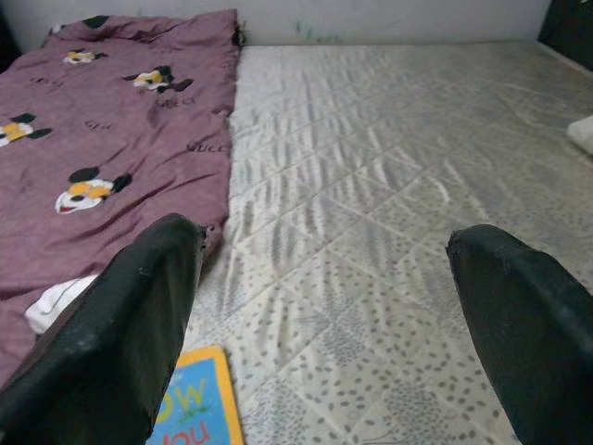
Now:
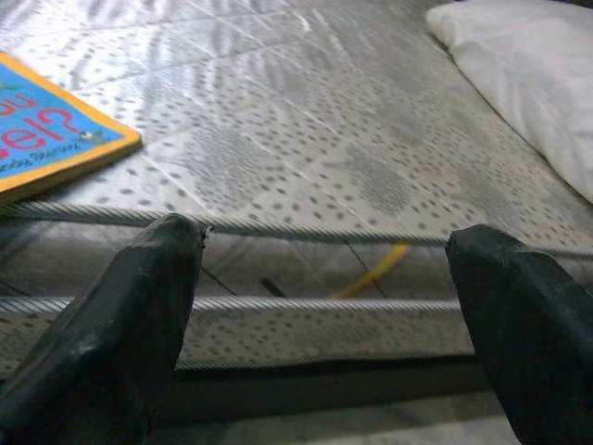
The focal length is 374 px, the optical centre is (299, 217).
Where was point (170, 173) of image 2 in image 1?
out of view
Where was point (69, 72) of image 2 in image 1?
[276, 341]
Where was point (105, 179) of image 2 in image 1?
out of view
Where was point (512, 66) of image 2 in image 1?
out of view
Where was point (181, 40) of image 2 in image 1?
[345, 262]
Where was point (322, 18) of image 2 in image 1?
[458, 171]
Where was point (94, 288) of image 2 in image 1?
on the gripper
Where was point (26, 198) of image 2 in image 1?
out of view
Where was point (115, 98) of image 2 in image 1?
[315, 366]
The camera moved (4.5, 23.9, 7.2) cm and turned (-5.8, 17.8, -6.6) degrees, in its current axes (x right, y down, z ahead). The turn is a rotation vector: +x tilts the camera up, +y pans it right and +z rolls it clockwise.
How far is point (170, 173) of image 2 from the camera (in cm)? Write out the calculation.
Same point in image 1: out of view, so can't triangulate
Depth by eye ≈ 31.6 cm
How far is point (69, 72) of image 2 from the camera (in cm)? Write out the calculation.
Same point in image 1: (276, 341)
Lens distortion: small
Corrected for the turn = (276, 341) rotated by (5.8, -17.8, 6.6) degrees = (143, 297)
Disparity in y = 297 - 72 = 225 px
Pixels from centre = 297 - 217 = 80 px
Depth = (focal length · move down - pixels from centre · move ahead) / disparity = (374 · 23.9 - 80 · 7.2) / 225 = (8938.6 - 576) / 225 = 8362.6 / 225 = 37.2 cm
